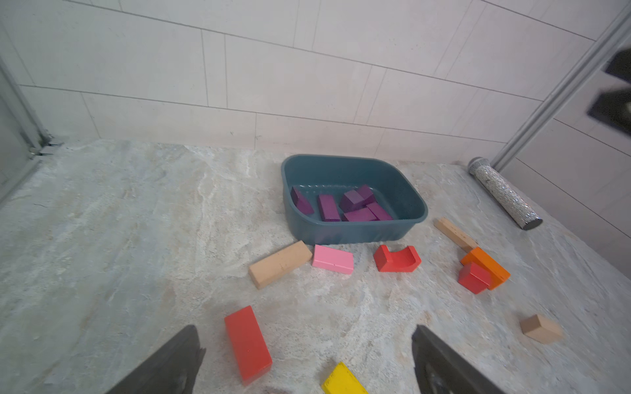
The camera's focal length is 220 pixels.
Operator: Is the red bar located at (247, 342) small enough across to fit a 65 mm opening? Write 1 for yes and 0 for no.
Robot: 1
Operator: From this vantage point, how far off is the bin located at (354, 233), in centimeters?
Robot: About 33 cm.
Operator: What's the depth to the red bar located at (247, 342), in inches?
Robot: That's 9 in.
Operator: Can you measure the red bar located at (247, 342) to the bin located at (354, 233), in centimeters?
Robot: 19 cm or so.
